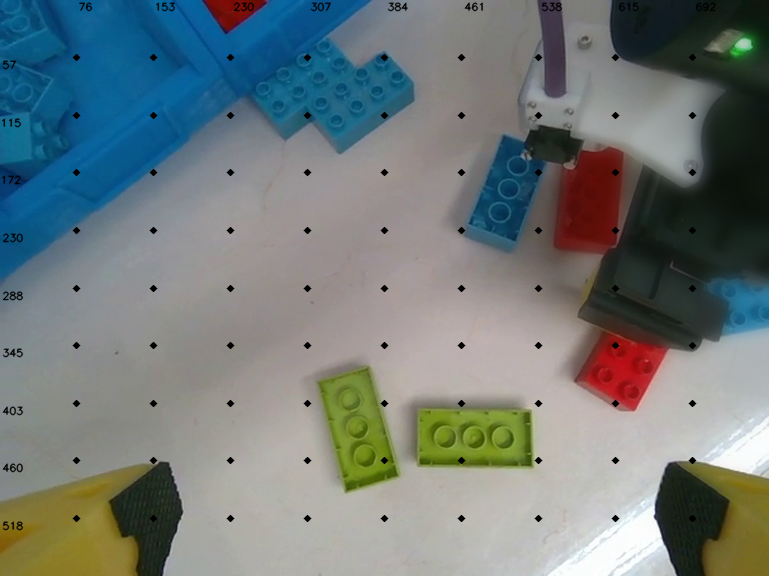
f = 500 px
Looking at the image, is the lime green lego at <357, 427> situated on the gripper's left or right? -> left
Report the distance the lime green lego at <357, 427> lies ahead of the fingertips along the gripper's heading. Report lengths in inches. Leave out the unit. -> 6
